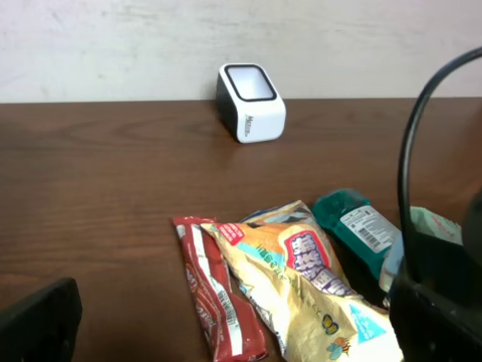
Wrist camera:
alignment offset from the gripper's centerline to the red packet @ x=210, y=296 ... left: 1.9 centimeters; down: 14.1 centimeters
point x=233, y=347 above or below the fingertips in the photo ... below
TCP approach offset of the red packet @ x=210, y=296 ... 13.9 centimeters
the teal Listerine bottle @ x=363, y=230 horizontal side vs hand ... right
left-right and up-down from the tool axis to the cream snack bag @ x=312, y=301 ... right: 6.7 centimeters; down: 13.5 centimeters
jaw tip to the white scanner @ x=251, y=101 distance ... 44.7 centimeters
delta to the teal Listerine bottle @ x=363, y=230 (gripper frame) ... right: 14.4 centimeters; down: 13.4 centimeters; forward: 22.8 centimeters
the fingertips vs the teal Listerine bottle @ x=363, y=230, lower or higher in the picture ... lower
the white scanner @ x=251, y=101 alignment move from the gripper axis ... right: 2.8 centimeters; down: 4.0 centimeters
